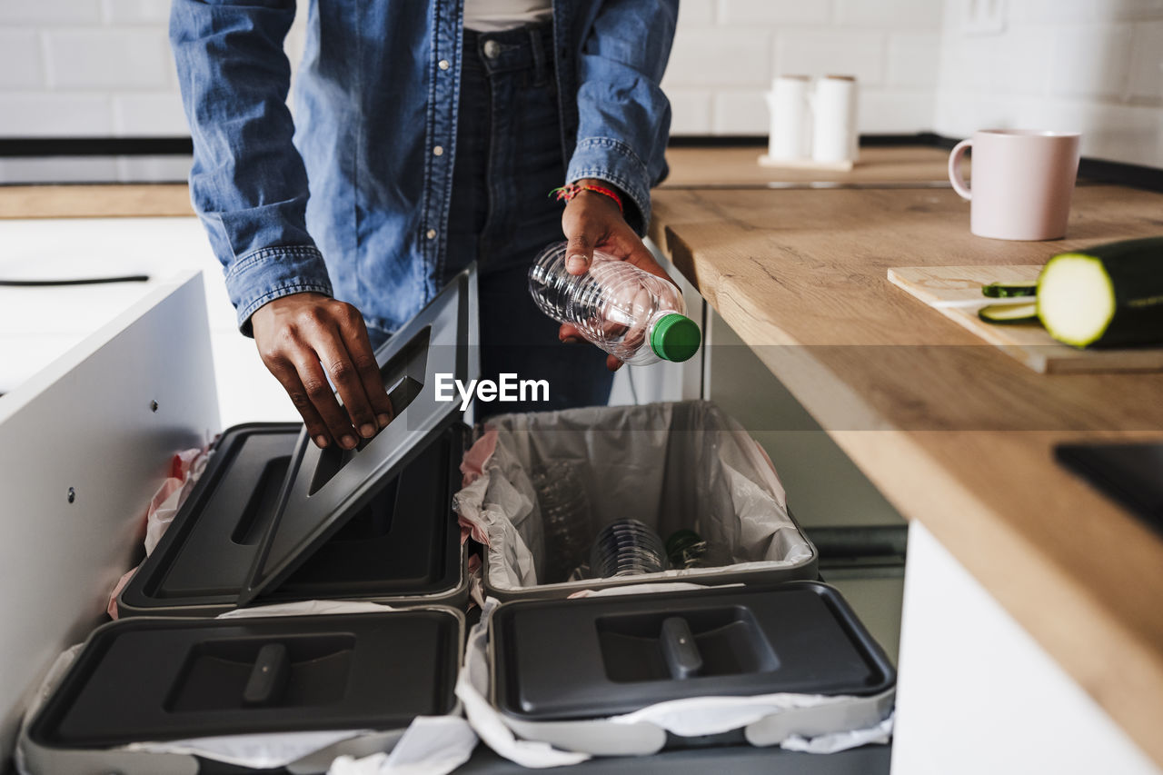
**Can you tell how far the open bin lid at (381, 455) is from the camera? Answer in a sentence.**
The depth of the open bin lid at (381, 455) is 1.11m.

**Based on this photo, what's the distance between the open bin lid at (381, 455) and the pink ceramic mug at (1018, 182)? Answer in a sentence.**
The distance from the open bin lid at (381, 455) to the pink ceramic mug at (1018, 182) is 0.63m.

**Not the length, the width: how wide is the pink ceramic mug? Answer in a sentence.**
Edge to edge, the pink ceramic mug spans 0.11m.

